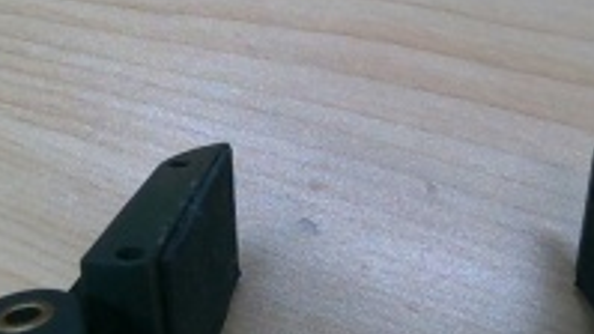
For this image, determine the depth of pixel (362, 287). ~10.8cm
Next, the distance between pixel (496, 216) and pixel (216, 308). ~5.4cm
If I'm looking through this camera, how far away is pixel (228, 84)? ~13.0cm
